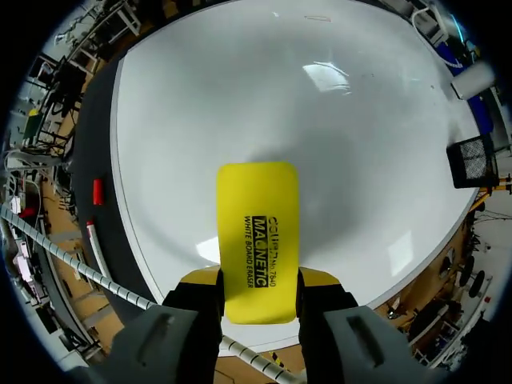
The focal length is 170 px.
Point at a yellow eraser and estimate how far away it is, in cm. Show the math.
Position in the image: (257, 192)
Edge pixels: (219, 243), (298, 243)
Size in pixels = 298 − 219 = 79 px
True size ≈ 4.3 cm
Depth = focal length × true size ÷ size in pixels = 170 × 4.3 ÷ 79 = 9.3 cm
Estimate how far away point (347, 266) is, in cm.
14.4
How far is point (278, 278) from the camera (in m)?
0.086
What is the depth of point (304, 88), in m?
0.151
